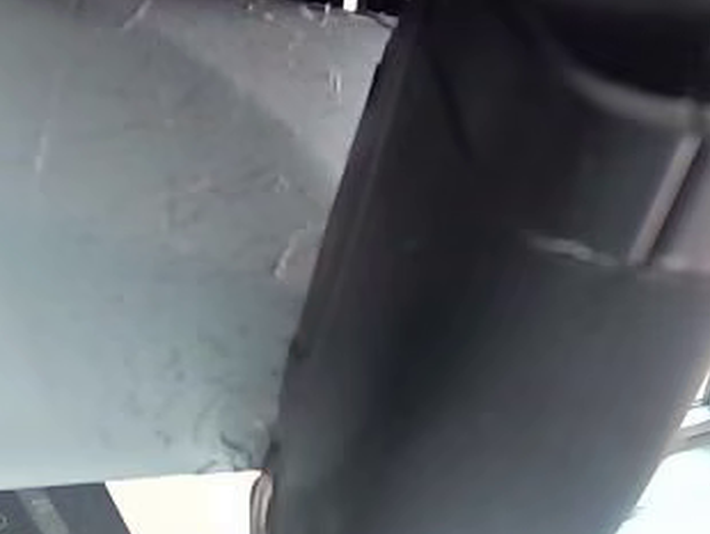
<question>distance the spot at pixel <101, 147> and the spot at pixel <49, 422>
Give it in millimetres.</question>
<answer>32 millimeters</answer>
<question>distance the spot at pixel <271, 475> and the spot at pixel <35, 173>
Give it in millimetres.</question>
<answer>43 millimeters</answer>
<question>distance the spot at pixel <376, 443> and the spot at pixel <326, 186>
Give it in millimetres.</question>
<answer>30 millimeters</answer>
